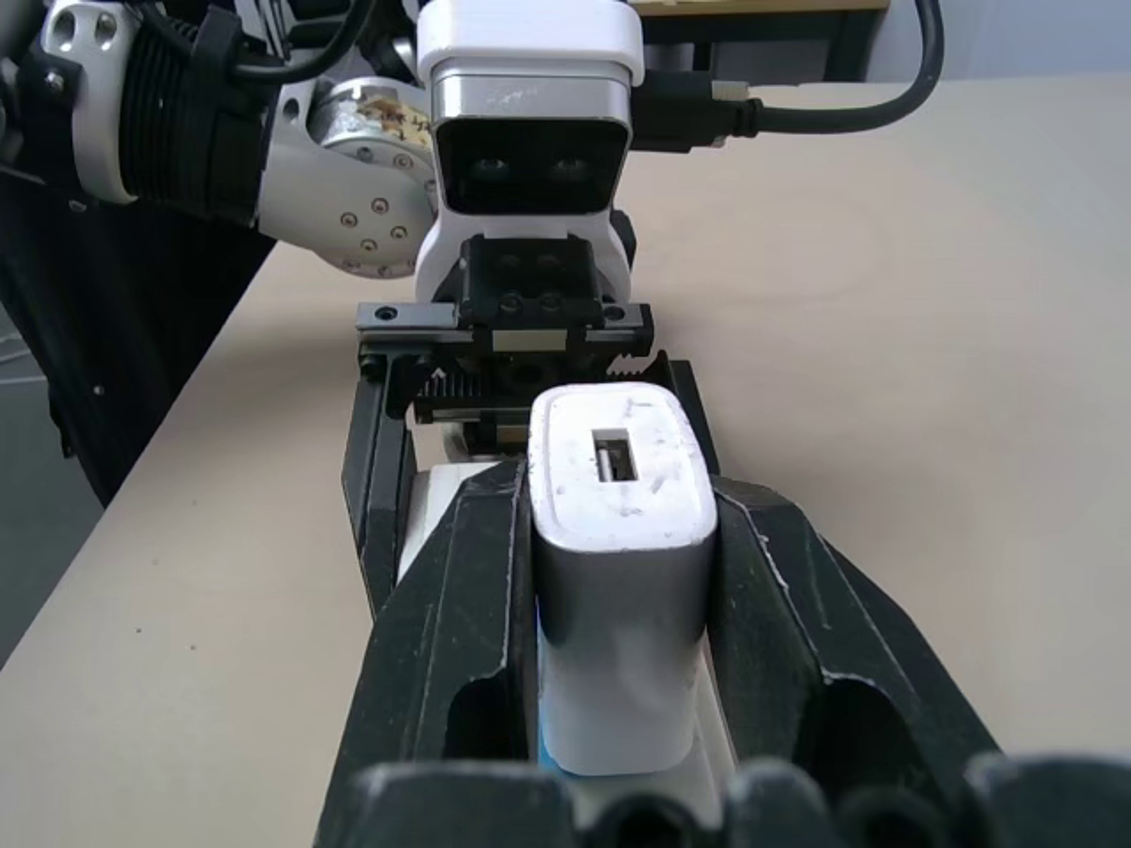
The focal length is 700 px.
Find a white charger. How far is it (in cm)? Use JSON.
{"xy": [621, 585], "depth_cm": 8.2}
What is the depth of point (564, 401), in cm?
10.0
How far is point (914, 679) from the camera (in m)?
0.061
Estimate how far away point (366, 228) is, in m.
0.237
